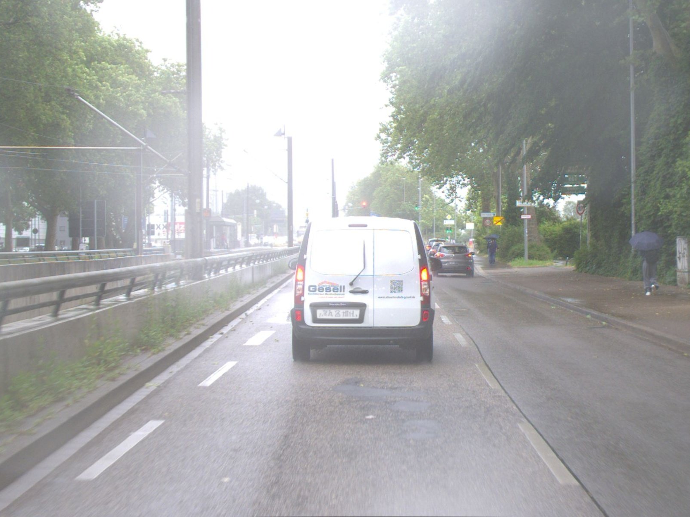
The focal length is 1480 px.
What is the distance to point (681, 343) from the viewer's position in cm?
2187

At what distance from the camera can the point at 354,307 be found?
17.2 meters

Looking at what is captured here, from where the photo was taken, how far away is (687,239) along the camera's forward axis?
145 ft

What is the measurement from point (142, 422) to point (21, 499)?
358cm

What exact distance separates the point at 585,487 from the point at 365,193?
8.43 meters

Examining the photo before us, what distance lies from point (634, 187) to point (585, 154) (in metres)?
2.43

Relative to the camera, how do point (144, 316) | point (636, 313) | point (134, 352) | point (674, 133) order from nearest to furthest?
point (134, 352) → point (144, 316) → point (636, 313) → point (674, 133)

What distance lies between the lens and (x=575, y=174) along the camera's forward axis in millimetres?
56769

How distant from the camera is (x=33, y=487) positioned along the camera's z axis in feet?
29.7

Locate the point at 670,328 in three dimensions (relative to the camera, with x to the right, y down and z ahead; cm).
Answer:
(532, 114, 2405)

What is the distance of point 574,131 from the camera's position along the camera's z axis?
2116 inches

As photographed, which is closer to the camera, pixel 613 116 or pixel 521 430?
pixel 521 430

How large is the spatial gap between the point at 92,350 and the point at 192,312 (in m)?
7.90

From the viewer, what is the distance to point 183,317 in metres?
21.6

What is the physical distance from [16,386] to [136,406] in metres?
2.06

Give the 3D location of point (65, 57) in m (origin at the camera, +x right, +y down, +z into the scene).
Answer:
(-14.12, -10.10, 74.92)

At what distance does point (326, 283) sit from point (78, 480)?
809cm

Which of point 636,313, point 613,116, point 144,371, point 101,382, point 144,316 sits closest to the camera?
point 101,382

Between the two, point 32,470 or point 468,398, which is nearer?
point 32,470

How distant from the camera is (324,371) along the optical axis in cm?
1707

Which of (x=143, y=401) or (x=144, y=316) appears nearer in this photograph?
(x=143, y=401)

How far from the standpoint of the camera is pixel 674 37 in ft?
143

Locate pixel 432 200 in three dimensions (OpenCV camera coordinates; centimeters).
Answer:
(102, -67, 1722)
